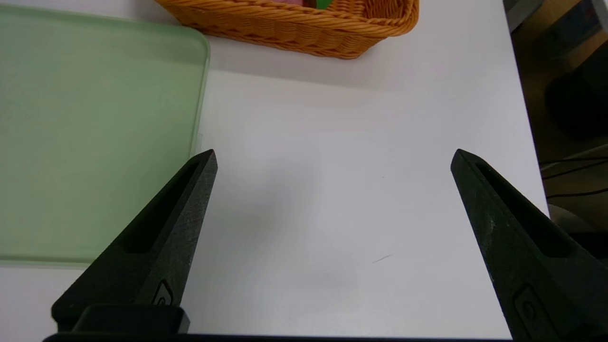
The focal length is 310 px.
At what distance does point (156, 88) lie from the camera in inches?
13.34

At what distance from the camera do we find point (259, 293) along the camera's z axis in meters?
0.284

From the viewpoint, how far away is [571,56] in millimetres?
1361

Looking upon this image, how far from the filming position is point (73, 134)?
1.013 ft

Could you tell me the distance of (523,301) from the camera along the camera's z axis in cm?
7.6

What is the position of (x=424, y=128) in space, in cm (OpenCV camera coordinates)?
(14.2, -5.4, 37.0)

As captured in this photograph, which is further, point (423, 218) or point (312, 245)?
point (423, 218)

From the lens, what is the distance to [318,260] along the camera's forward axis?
301 mm

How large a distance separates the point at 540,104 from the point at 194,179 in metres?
1.736

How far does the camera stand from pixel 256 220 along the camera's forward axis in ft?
1.005

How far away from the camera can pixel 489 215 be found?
93mm

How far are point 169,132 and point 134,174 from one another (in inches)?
2.18

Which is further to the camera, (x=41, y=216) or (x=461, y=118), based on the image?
(x=461, y=118)

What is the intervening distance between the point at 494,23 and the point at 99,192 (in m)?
0.555

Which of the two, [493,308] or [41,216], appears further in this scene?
[493,308]

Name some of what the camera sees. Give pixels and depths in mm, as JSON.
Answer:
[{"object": "orange basket", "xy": [294, 26], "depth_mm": 320}]

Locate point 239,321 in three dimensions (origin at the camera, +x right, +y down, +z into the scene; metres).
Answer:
(-0.060, 0.133, 0.274)

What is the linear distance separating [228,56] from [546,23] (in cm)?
170.5
